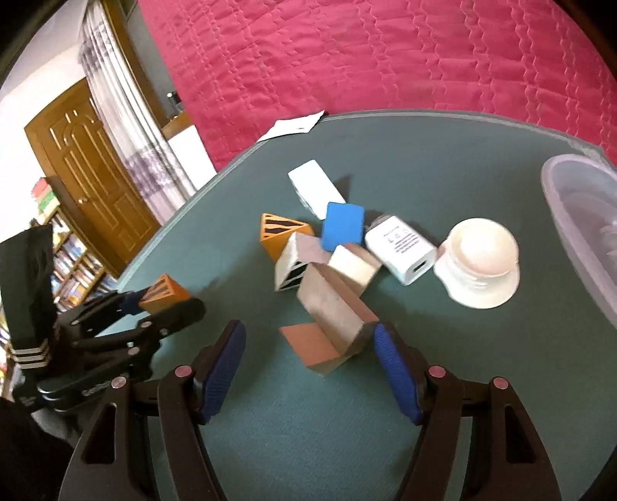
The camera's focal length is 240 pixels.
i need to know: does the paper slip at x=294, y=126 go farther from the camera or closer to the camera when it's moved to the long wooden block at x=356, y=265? closer
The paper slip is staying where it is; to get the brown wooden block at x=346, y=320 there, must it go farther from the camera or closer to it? farther
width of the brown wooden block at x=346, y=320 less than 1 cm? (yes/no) No.
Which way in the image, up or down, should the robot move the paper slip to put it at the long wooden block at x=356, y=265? down
